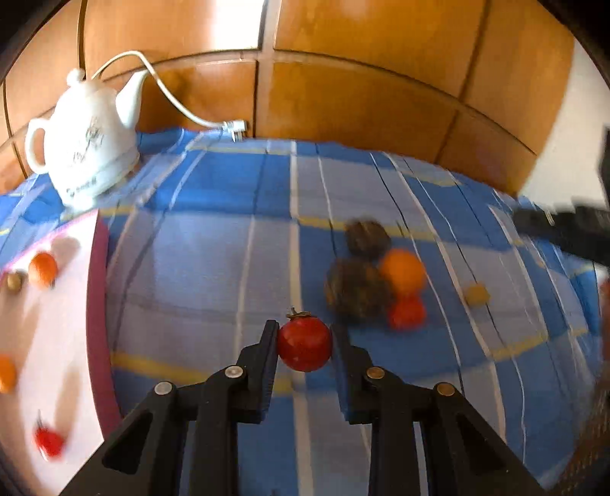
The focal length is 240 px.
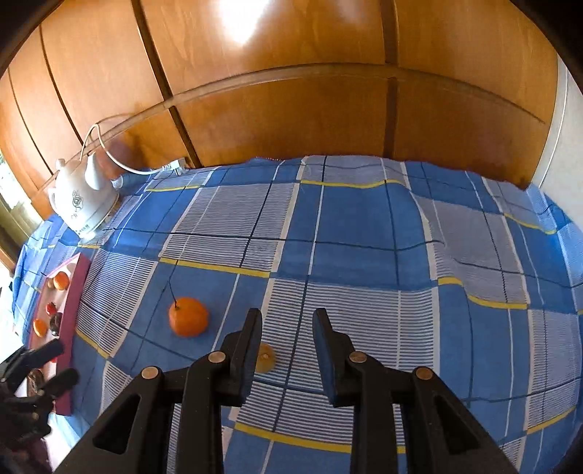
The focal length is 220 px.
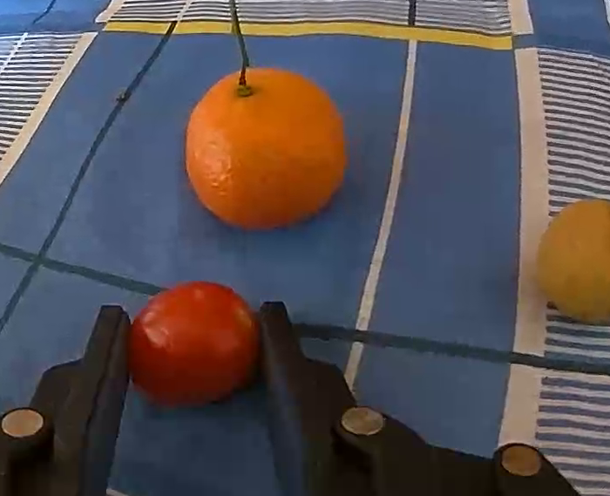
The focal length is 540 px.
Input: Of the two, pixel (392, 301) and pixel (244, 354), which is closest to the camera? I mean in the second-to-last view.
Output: pixel (244, 354)
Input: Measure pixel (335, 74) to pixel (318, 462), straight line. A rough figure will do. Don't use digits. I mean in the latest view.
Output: one hundred twenty-eight millimetres
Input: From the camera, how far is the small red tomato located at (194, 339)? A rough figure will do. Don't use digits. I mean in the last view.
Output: one hundred four millimetres
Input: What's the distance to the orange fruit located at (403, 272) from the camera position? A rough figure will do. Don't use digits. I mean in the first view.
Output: one hundred seventy-two millimetres
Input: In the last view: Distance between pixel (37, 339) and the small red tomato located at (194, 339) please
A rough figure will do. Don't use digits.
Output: fifty-six millimetres
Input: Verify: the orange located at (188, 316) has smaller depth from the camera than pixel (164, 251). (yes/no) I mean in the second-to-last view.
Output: yes
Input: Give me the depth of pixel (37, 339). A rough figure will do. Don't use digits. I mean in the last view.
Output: one hundred thirty millimetres
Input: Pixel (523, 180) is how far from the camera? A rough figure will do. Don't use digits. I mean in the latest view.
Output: one hundred thirty-nine millimetres
